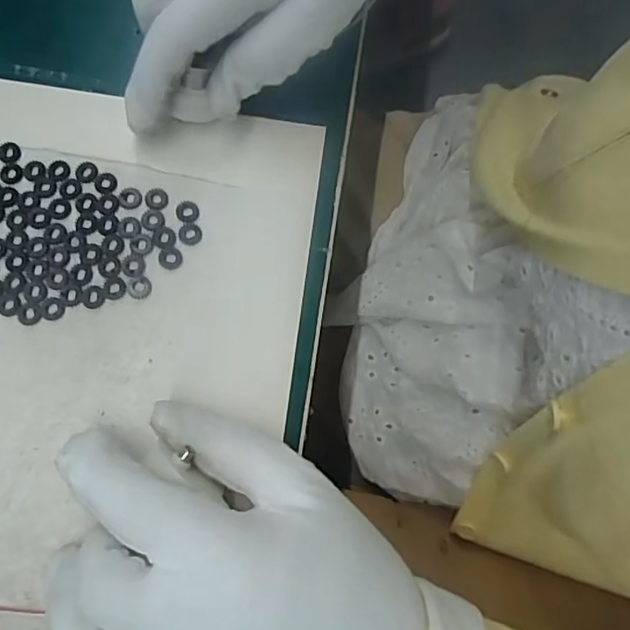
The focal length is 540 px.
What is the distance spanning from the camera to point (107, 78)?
0.25 m

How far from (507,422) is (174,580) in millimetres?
241

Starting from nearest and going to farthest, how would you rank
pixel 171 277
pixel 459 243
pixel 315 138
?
pixel 171 277
pixel 315 138
pixel 459 243

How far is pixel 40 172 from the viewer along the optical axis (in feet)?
0.78

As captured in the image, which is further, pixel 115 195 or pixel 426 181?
pixel 426 181

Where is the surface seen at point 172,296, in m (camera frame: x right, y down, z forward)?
(-0.065, -0.008, 0.234)

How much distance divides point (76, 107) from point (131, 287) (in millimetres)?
100

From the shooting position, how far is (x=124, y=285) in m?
0.23

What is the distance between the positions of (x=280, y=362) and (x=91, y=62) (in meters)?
0.18

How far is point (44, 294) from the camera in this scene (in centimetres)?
22.6

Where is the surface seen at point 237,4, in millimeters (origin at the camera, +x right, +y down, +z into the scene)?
(-31, -123, 204)

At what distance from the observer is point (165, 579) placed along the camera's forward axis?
17.1 centimetres

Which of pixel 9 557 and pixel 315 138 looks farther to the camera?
pixel 315 138

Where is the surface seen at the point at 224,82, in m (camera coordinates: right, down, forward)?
(-0.040, -0.101, 0.225)

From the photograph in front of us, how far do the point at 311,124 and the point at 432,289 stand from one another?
153 mm

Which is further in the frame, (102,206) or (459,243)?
(459,243)

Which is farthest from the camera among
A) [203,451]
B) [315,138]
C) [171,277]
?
[315,138]

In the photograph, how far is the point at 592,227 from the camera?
23.4cm

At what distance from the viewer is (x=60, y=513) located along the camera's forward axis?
209 millimetres

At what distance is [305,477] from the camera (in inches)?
8.09

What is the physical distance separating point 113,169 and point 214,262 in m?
0.07

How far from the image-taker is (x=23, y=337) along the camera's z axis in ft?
0.72

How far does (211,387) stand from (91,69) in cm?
17.4
